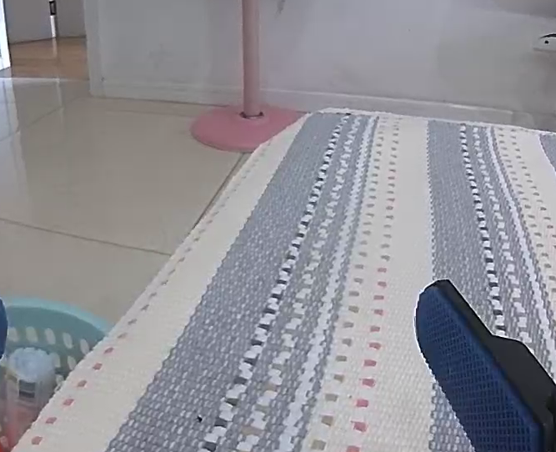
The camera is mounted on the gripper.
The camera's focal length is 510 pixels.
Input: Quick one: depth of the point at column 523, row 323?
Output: 25.8 cm
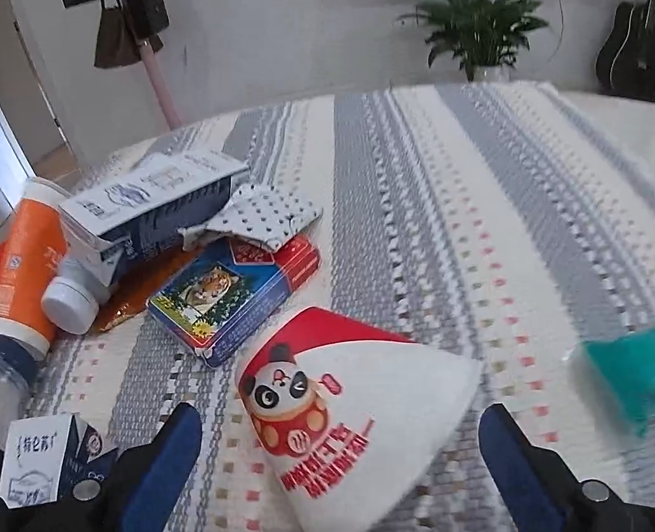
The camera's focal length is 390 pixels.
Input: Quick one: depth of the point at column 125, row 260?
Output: 20.4 cm
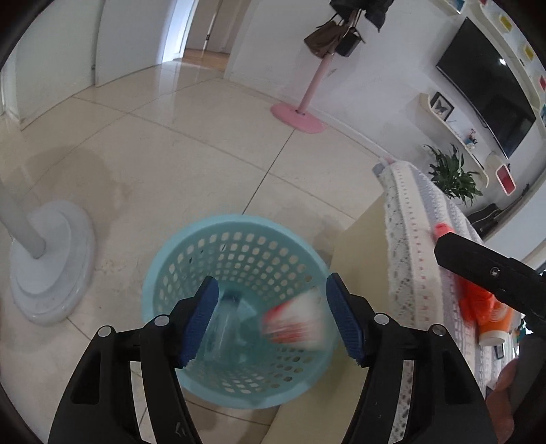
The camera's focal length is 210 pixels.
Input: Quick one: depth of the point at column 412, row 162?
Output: 138.9 cm
